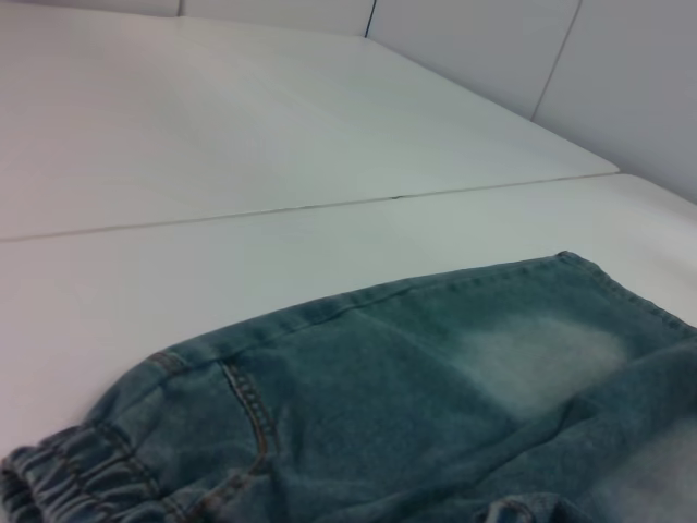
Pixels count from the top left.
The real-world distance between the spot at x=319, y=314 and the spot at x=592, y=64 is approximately 30.4 in.
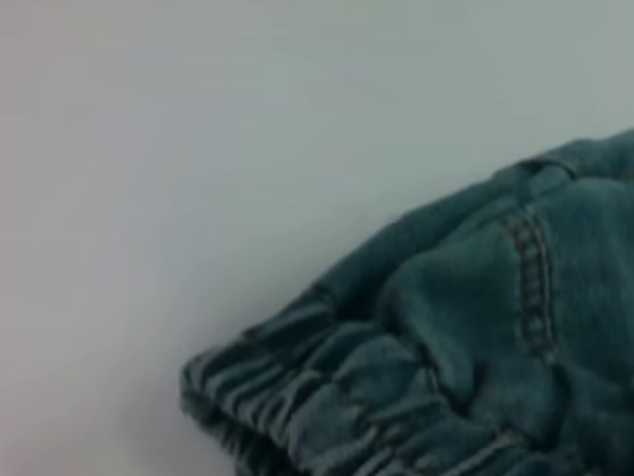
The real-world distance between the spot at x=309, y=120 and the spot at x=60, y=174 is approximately 3.2 in.
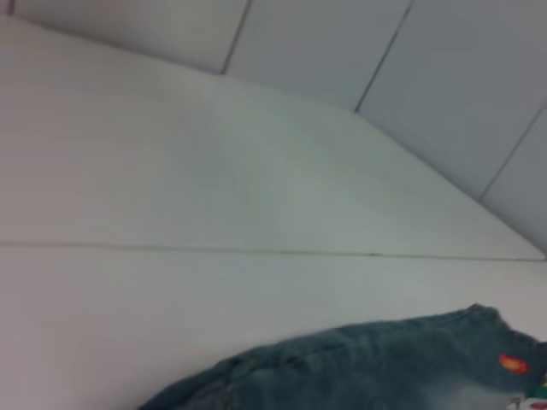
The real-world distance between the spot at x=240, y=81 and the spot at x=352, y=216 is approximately 19.1 in.
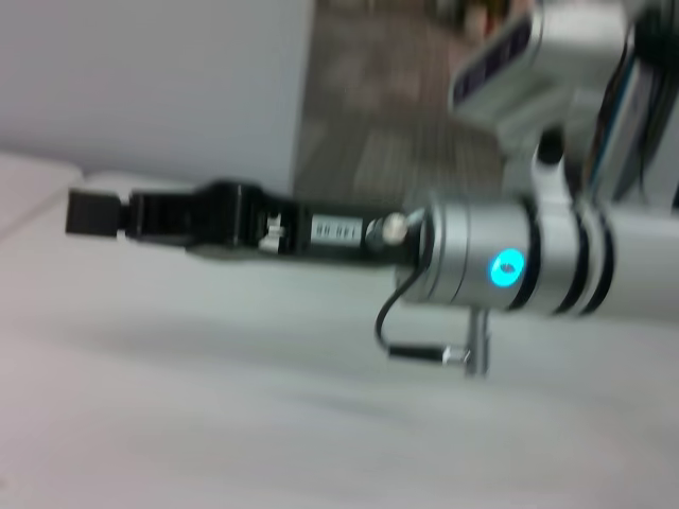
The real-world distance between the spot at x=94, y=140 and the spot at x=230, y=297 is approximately 11.8 in.
